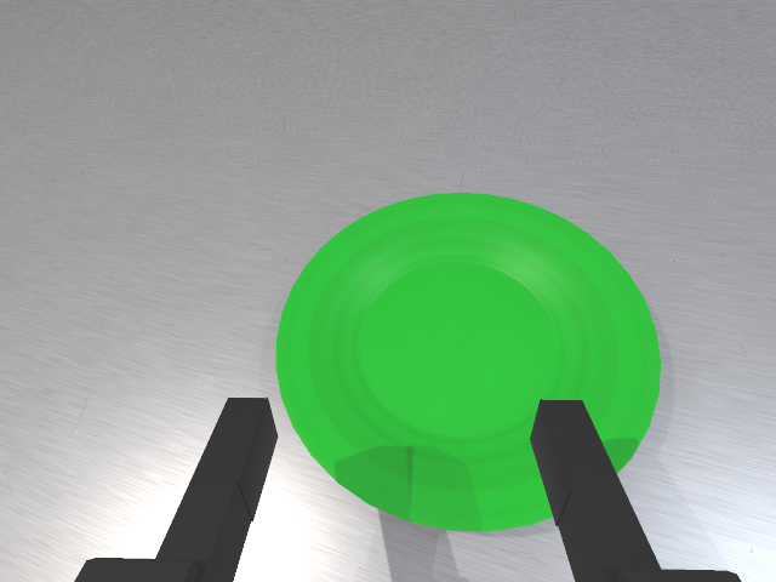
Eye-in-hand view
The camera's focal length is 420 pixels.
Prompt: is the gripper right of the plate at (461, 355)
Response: no

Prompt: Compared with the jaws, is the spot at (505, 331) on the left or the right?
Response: right

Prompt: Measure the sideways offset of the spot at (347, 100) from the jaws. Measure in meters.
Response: 0.048 meters left

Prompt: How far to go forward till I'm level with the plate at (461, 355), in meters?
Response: 0.069 meters

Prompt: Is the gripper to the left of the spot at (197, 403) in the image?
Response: no

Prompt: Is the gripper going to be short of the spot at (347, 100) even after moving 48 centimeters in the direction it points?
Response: no

